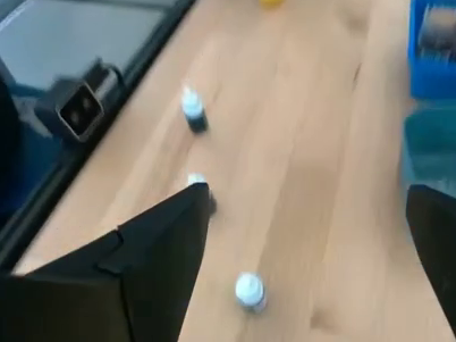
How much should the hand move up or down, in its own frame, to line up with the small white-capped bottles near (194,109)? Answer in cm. down by 3.9cm
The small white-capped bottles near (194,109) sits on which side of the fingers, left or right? left
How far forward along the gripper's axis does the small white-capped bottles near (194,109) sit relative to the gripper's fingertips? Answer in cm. around 23.1cm
